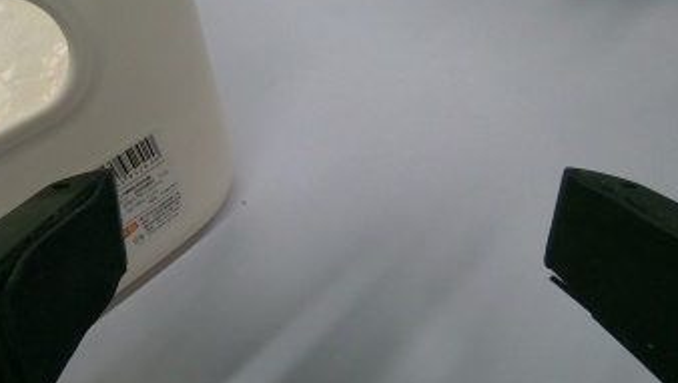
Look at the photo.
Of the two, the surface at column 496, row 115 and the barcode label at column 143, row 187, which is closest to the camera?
the barcode label at column 143, row 187
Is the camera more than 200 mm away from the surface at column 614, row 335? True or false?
false
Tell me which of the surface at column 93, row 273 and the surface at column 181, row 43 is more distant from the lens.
the surface at column 181, row 43
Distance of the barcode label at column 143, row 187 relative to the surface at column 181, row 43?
44 mm
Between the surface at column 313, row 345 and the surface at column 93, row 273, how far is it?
85 mm
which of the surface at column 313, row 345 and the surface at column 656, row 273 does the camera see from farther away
the surface at column 313, row 345
